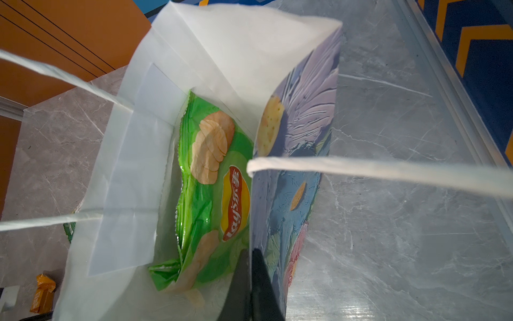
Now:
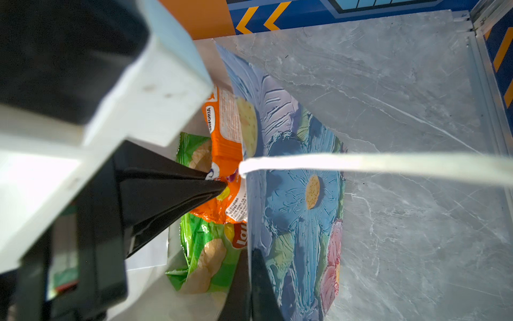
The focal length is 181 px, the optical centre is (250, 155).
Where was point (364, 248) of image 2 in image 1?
[334, 225]
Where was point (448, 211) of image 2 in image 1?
[406, 161]
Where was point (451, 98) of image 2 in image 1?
[384, 47]
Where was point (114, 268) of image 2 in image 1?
moved
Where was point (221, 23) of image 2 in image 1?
hidden
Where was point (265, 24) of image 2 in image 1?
hidden
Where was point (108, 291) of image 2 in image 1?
moved
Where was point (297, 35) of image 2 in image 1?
hidden
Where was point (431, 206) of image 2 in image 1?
[388, 161]
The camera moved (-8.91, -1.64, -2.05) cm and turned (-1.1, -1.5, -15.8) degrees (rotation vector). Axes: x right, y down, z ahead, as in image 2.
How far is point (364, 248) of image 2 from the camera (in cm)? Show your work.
Same point in image 1: (334, 225)
Lens distortion: small, but non-square pixels can throw off triangulation
Depth ≈ 31.7 cm
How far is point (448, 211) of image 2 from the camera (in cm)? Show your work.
Same point in image 1: (406, 161)
Lens distortion: small
Corrected for the turn = (406, 161) rotated by (1.1, 1.5, 15.8) degrees = (407, 201)
Disparity in x = 407 − 448 = -41 px
Pixels from centre = 407 − 250 = 157 px
Depth = (focal length × move right − pixels from centre × move ahead) ÷ disparity = (181 × (-8.91) − 157 × (-2.05)) ÷ (-41) = (-1612.71 − (-321.85)) ÷ (-41) = -1290.86 ÷ (-41) = 31.5 cm
